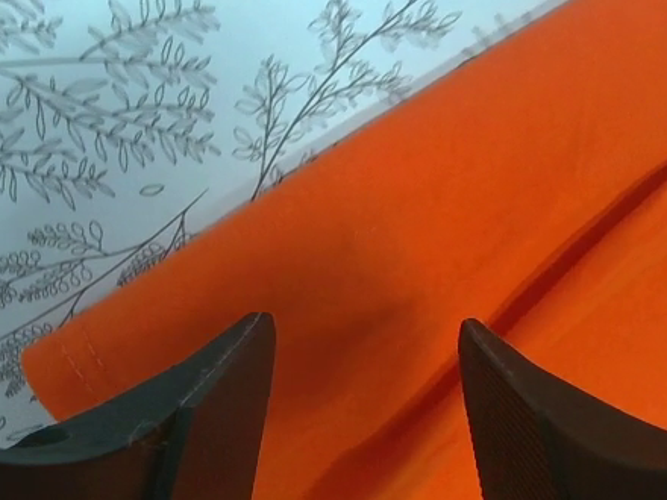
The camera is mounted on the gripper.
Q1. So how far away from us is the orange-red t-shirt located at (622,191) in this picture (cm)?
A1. About 17.3 centimeters

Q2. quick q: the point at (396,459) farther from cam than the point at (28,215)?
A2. Yes

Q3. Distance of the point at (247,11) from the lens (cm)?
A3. About 14.8 centimeters

